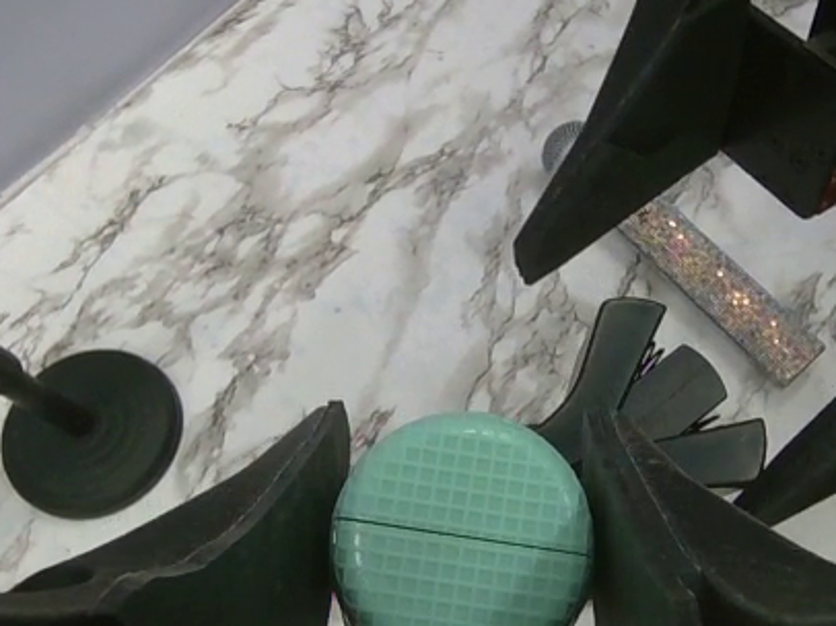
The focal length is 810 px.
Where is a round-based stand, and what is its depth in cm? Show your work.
Location: (77, 476)
Edges: (37, 507), (149, 364)
Apparent span = sqrt((149 - 37)^2 + (507 - 364)^2) = 182 px
Physical span ≈ 10.6 cm
Depth = focal length * physical span / apparent span = 810 * 10.6 / 182 = 47.2 cm
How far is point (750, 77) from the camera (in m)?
0.225
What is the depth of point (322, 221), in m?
0.577
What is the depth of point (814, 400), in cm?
52.5
